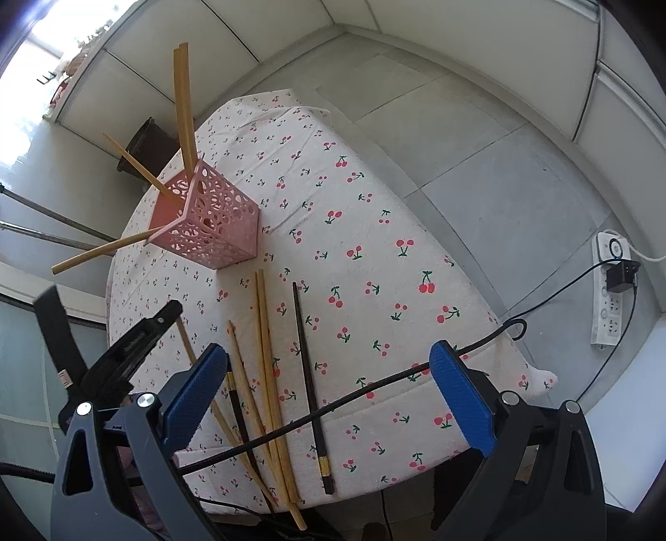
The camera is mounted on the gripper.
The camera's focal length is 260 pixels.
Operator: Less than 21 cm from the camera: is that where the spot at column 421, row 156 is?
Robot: No
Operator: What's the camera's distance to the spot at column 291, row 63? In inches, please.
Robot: 35.0 in
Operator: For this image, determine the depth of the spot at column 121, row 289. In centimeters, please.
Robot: 42.9 cm
